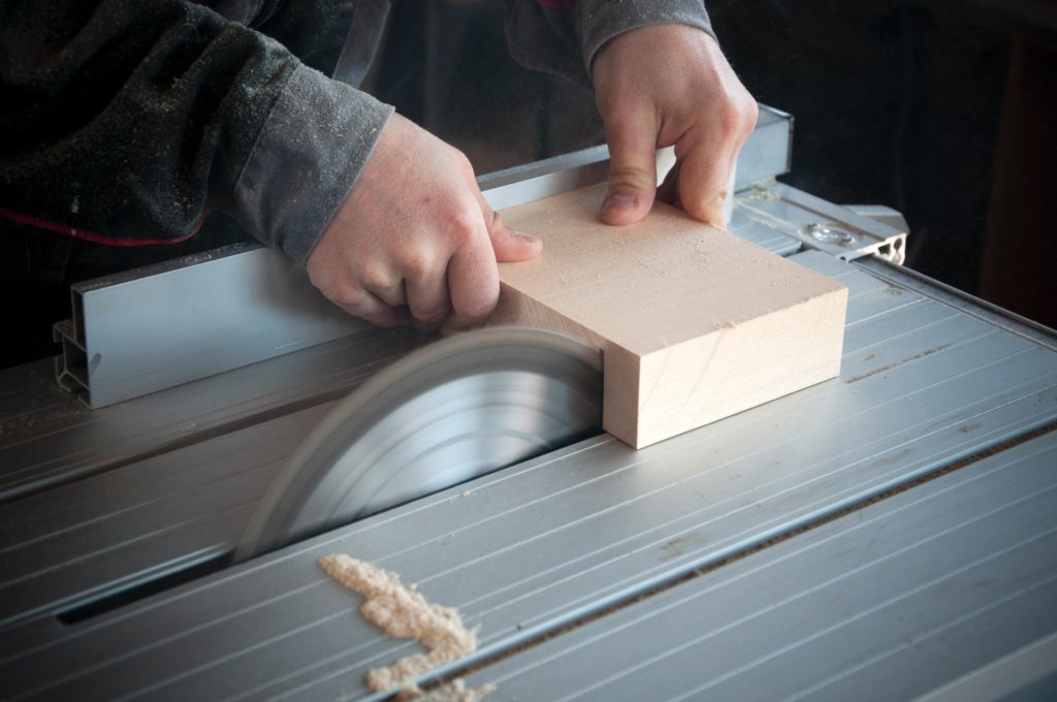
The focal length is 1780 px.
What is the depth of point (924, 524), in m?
0.870
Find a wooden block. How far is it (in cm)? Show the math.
Pixel: (673, 313)
Edges: (502, 265), (838, 367)
Span in pixels = √((838 - 502)² + (367 - 265)²) = 351 px
Real span ≈ 19.1 cm
Depth = focal length · real span / span in pixels = 1780 · 19.1 / 351 = 96.9 cm
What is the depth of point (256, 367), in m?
1.001
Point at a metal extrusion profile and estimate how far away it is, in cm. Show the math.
Pixel: (189, 321)
Edges: (56, 361), (362, 321)
Span in pixels = √((362 - 56)² + (361 - 321)²) = 309 px
Real span ≈ 16.9 cm
Depth = focal length · real span / span in pixels = 1780 · 16.9 / 309 = 97.4 cm
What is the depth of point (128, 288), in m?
0.950
